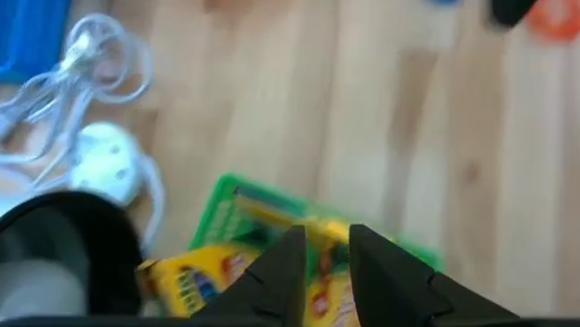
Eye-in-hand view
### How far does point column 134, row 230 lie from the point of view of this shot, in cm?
Point column 134, row 230 sits about 21.4 centimetres away.

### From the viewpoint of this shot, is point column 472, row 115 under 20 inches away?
yes

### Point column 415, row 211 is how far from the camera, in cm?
27.9 centimetres or so.

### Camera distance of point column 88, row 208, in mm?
The camera is 198 millimetres from point column 88, row 208.

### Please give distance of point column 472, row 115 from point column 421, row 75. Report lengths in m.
0.051 metres

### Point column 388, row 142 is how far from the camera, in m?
Maybe 0.291 metres.

